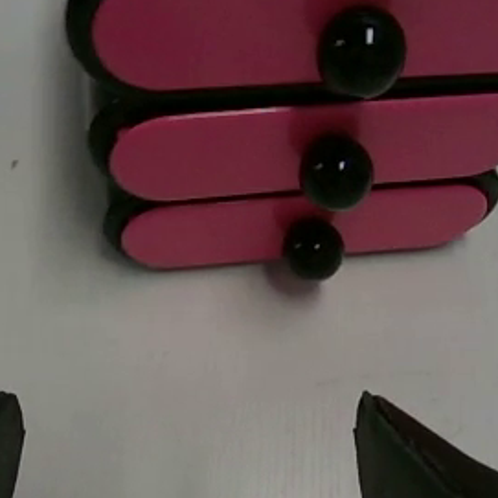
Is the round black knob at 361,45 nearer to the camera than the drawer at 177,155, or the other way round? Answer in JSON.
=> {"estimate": "round black knob"}
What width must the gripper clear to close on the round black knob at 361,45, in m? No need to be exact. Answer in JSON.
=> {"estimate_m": 0.03}
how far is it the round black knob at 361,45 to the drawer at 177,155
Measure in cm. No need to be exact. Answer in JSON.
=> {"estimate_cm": 9}
